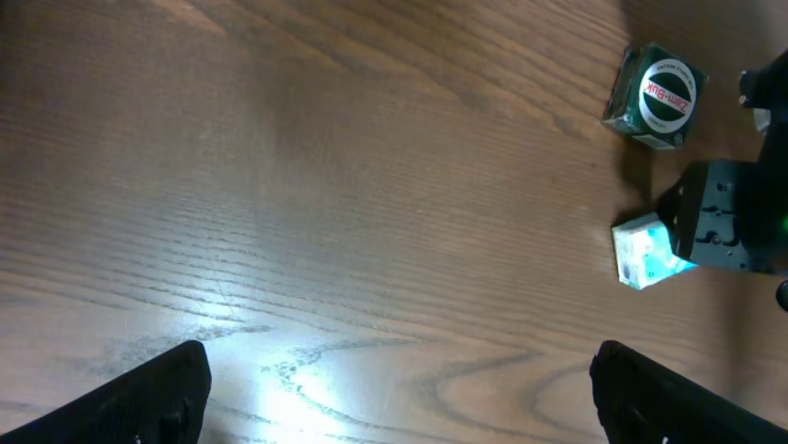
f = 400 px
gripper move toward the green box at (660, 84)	20.4cm to the right / 3.4cm up / 25.3cm forward
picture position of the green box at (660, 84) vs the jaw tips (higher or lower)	higher
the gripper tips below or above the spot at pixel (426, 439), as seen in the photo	above
